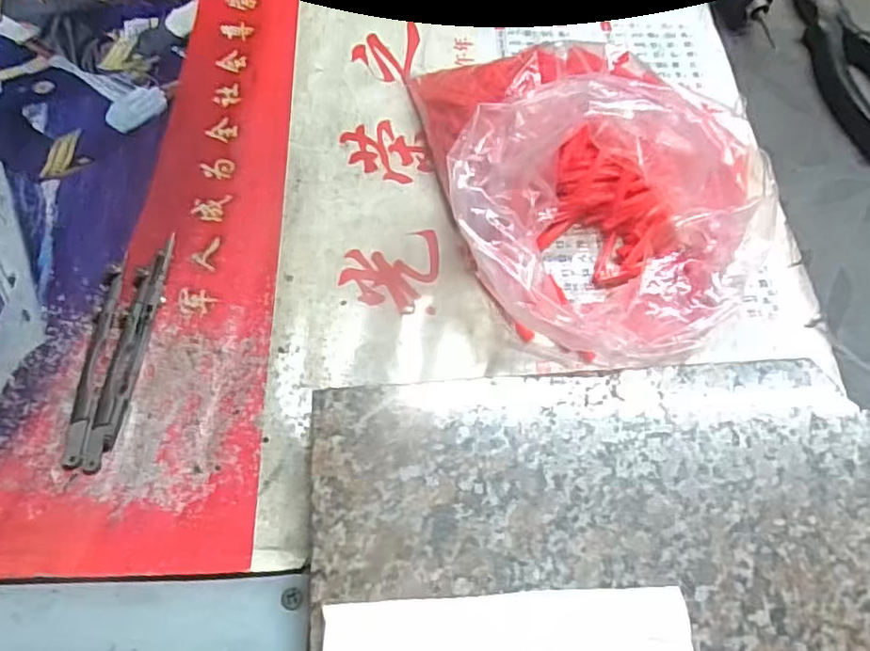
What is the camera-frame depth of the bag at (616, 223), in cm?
31.7
